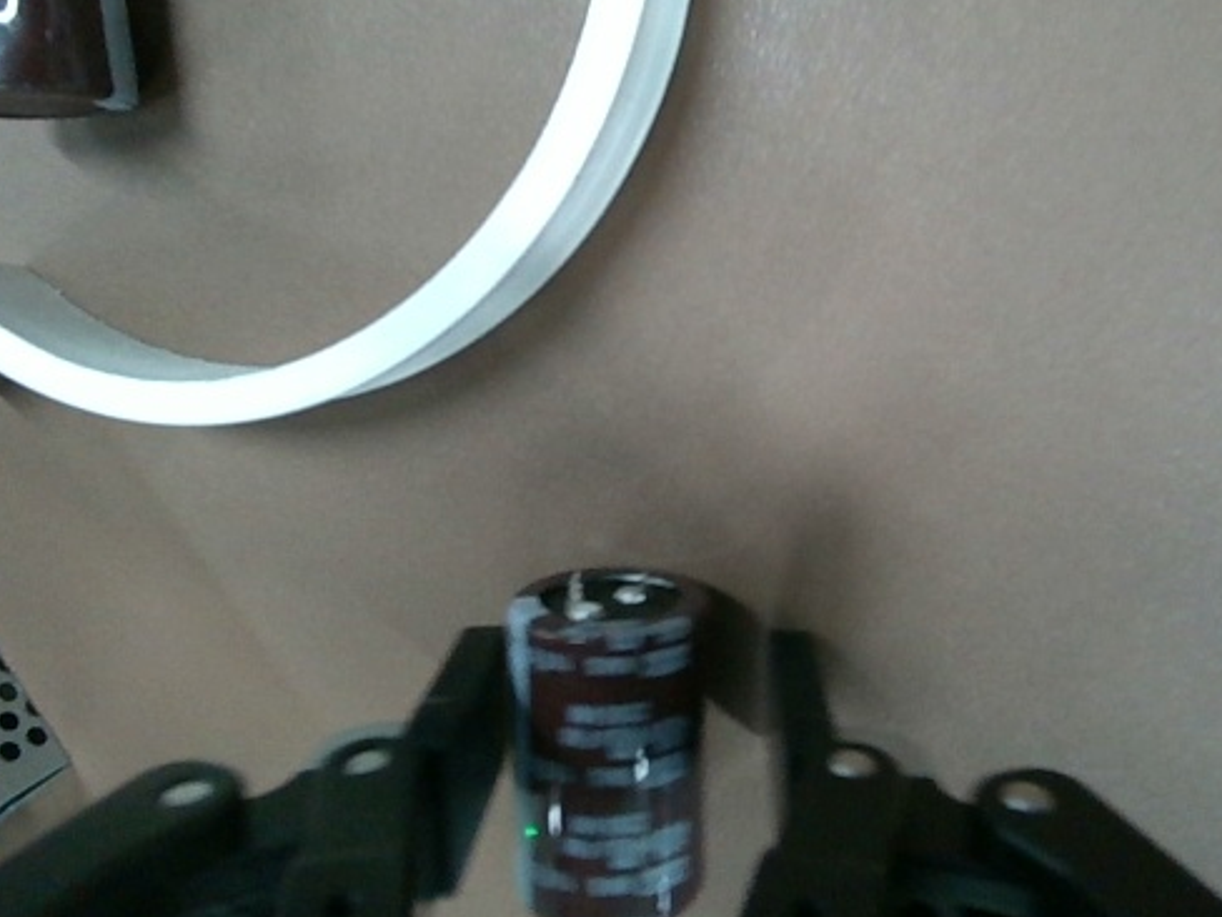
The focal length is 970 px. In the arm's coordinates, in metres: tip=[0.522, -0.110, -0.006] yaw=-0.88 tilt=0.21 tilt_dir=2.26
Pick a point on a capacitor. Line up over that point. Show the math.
Capacitor: at (607, 750)
Spot straight below the gripper: (633, 716)
Offset right in the image ≈ 0.004 m
Offset up in the image ≈ 0.010 m (measured parallel to the ground, though from here the point appears below the landing spot)
Image right, in the arm's axes = (cos(yaw), sin(yaw)) = (cos(-0.88), sin(-0.88)) = (0.637, -0.771)
Image up, in the arm's axes = (-sin(yaw), cos(yaw)) = (0.771, 0.637)
Move = offset right * image right + offset up * image up = 0.004 * (0.637, -0.771) + 0.010 * (0.771, 0.637) = (0.010, 0.003) m
New position = tip + move = (0.522, -0.110) + (0.010, 0.003) = (0.532, -0.107) m
Length of the move = sqrt(0.010^2 + 0.003^2) = 0.010 m
Lined up already (within 0.02 m)? 0.010 < 0.02, so yes
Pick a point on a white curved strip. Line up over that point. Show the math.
White curved strip: at (512, 276)
Spot straight below the gripper: (633, 716)
Offset right in the image ≈ -0.011 m
Offset up in the image ≈ 0.075 m
Image right, in the arm's axes = (cos(yaw), sin(yaw)) = (cos(-0.88), sin(-0.88)) = (0.637, -0.771)
Image up, in the arm's axes = (-sin(yaw), cos(yaw)) = (0.771, 0.637)
Move = offset right * image right + offset up * image up = -0.011 * (0.637, -0.771) + 0.075 * (0.771, 0.637) = (0.051, 0.056) m
New position = tip + move = (0.522, -0.110) + (0.051, 0.056) = (0.573, -0.054) m
Length of the move = sqrt(0.051^2 + 0.056^2) = 0.076 m
Lined up already (within 0.02 m)? 0.076 >= 0.02, so no
